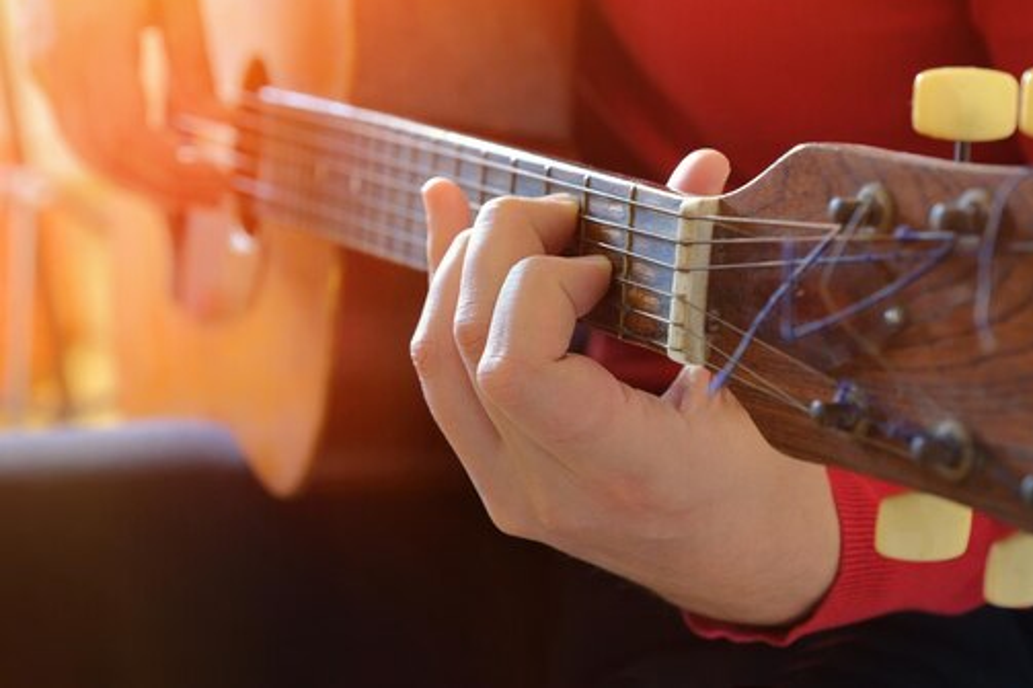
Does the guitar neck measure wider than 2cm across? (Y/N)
Y
